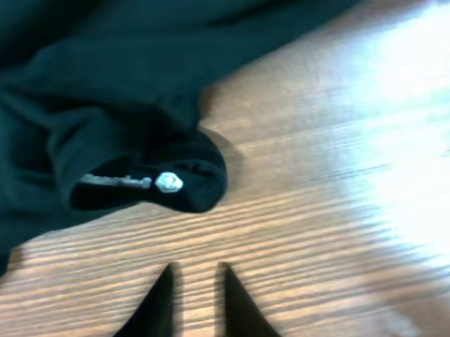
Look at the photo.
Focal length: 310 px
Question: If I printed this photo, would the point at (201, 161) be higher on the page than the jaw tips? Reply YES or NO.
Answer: YES.

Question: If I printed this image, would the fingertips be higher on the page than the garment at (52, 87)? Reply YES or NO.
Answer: NO.

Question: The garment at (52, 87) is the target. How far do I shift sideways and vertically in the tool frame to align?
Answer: 10.8 cm left; 2.9 cm up.

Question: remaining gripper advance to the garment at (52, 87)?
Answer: About 15.2 cm.

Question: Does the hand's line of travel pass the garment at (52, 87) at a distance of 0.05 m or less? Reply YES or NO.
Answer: NO.

